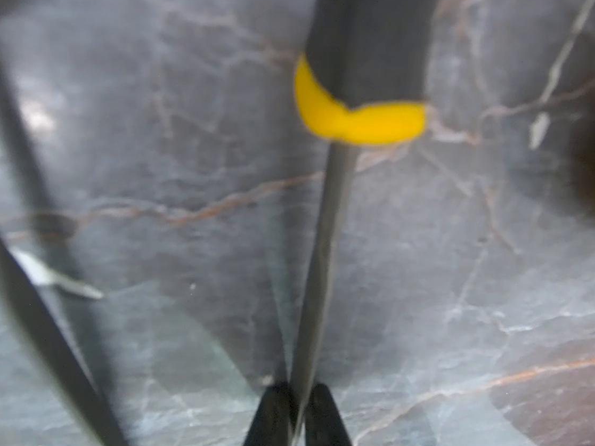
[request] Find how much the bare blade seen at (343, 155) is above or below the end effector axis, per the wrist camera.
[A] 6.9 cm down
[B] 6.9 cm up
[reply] [B]
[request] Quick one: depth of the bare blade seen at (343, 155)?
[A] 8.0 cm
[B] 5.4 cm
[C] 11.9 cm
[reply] [B]
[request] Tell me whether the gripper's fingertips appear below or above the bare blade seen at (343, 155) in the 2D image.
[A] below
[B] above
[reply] [A]
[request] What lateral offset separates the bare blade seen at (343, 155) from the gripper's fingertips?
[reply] 0.7 cm to the right
